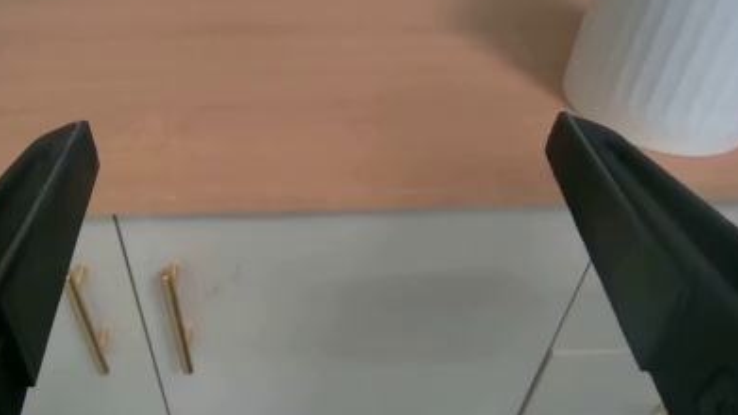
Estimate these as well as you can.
Input: If I drew a straight line from the point at (202, 149) to the point at (610, 353), how long would it be (cm)? Number only.
Output: 46.7
Input: How far is the point at (202, 149) from where the picture was taken (cm)? Number only.
Output: 45.5
Input: Distance of the point at (138, 199) from the lens (cm)? Number only.
Output: 41.3
Input: How far is the point at (584, 325) away from the point at (138, 199) (cm)? Number only.
Output: 43.7
